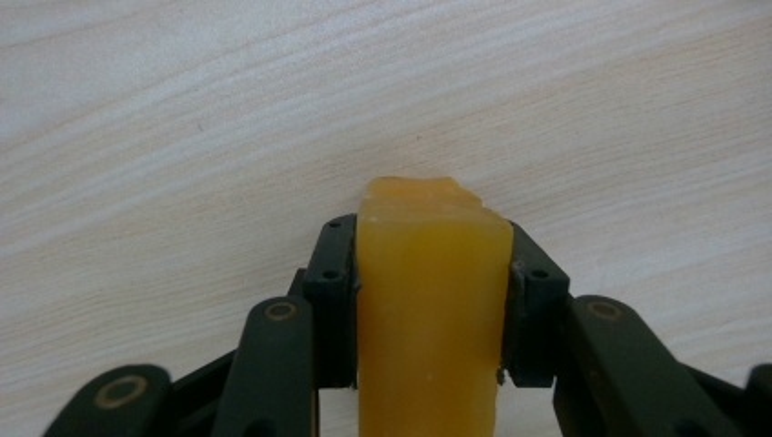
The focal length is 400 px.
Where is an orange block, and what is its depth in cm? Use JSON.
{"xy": [430, 301], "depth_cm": 7.8}
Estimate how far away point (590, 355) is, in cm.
6.1
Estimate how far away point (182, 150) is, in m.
0.128
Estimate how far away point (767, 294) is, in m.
0.146
